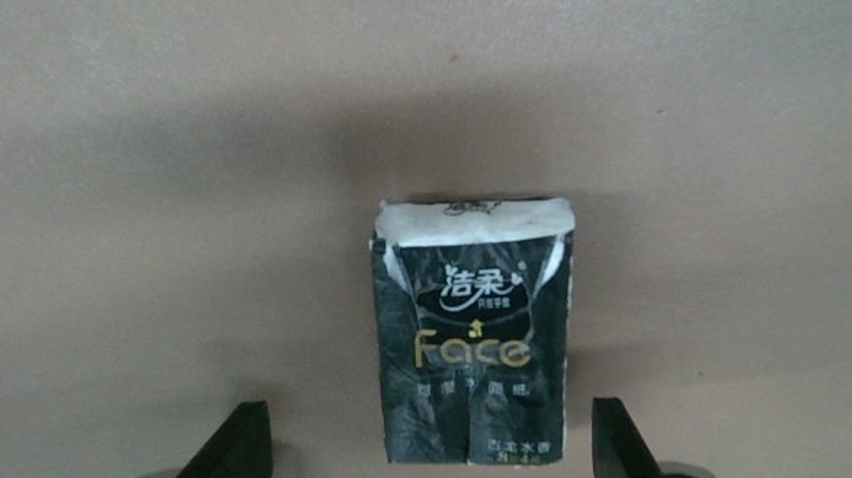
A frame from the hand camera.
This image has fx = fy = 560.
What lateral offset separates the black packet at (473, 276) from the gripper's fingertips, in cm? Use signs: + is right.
1.2

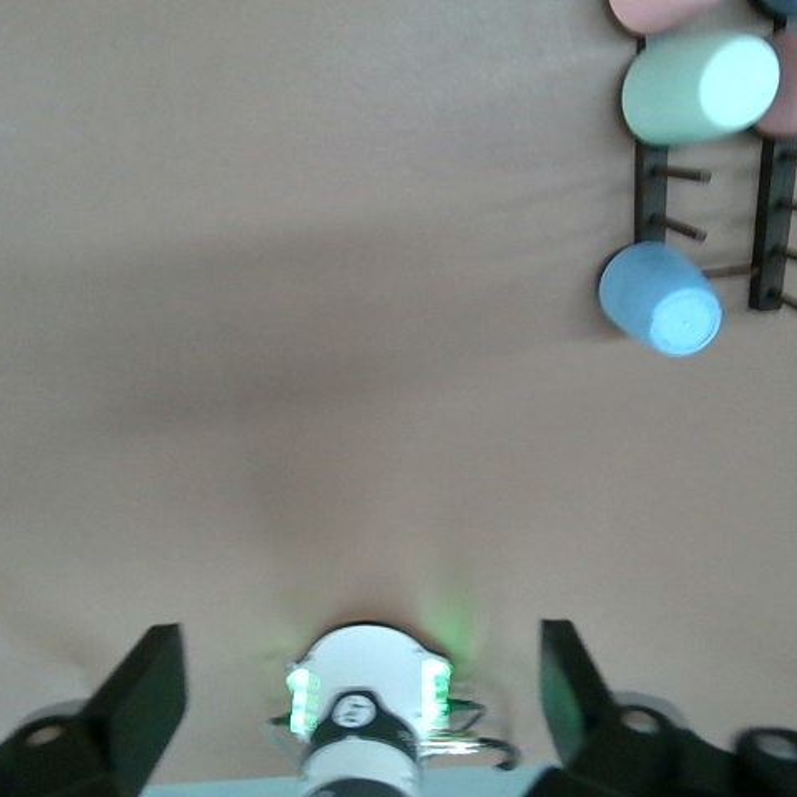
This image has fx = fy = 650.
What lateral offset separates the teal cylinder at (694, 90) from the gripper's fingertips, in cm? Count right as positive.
20.4

